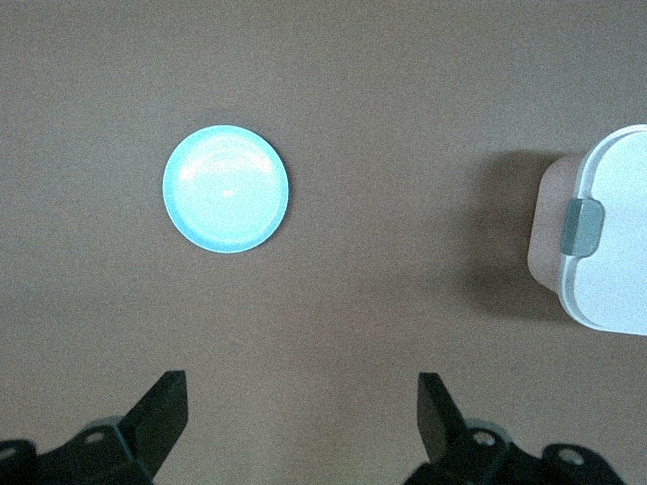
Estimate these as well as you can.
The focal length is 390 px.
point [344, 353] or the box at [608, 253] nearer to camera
The box at [608, 253].
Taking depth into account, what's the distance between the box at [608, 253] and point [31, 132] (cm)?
79.4cm.
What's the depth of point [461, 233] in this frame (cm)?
59.5cm.
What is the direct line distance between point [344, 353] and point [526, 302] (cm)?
29.7cm.
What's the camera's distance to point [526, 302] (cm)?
61.0cm.
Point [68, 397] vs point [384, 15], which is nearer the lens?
Point [384, 15].
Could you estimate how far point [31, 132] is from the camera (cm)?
58.3cm.
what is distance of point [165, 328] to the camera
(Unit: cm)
62.7cm.
